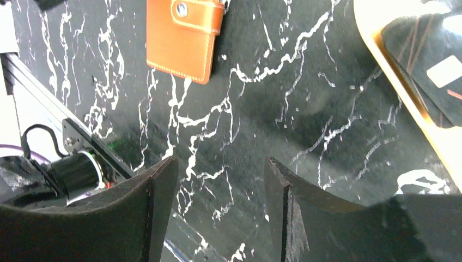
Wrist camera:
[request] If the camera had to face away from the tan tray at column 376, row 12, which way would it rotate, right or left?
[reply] left
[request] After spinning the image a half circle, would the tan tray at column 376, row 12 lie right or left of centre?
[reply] left
